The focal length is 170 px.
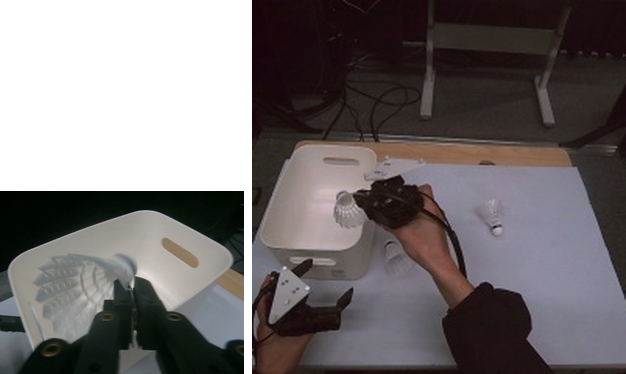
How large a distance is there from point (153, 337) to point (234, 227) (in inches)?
72.75

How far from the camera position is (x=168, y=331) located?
0.062 m

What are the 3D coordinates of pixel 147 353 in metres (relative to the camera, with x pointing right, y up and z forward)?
(0.040, -0.112, 0.265)

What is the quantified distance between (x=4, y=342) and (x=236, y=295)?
49.2 centimetres

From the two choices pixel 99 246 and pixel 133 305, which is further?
pixel 99 246

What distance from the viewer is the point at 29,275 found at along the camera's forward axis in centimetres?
24.4

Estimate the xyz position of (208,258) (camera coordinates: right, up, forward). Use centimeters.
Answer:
(13.1, 3.6, 25.6)

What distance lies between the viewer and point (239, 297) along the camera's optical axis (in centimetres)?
38.4

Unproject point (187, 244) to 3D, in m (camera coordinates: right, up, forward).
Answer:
(0.107, 0.064, 0.279)

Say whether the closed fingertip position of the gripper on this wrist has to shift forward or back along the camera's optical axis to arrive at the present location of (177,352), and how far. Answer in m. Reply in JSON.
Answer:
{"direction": "back", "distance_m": 0.059}

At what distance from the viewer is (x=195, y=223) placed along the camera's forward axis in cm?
139.0

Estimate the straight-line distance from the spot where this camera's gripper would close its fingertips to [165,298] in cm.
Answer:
25.7

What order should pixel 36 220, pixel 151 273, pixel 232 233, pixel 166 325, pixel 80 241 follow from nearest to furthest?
pixel 166 325, pixel 80 241, pixel 151 273, pixel 36 220, pixel 232 233

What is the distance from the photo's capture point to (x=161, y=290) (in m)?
0.364

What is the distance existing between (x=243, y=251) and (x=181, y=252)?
1310mm

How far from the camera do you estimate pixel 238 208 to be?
4.339ft

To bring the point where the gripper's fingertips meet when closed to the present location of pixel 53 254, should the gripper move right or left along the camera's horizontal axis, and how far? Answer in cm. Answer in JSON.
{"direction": "left", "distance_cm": 11.0}

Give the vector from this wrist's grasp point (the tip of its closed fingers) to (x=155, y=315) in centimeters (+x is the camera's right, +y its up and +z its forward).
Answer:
(1.2, -0.9, -3.6)

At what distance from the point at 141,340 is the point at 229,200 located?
144.9cm

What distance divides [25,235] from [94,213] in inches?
19.93

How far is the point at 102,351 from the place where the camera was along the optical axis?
2.05 inches

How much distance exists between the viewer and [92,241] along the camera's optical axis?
28.7 cm

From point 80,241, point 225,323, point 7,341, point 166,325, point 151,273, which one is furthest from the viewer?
point 151,273

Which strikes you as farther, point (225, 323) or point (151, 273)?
point (151, 273)

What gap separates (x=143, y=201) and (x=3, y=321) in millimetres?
1428

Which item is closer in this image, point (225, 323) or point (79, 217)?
point (225, 323)

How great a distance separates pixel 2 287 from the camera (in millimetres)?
1177
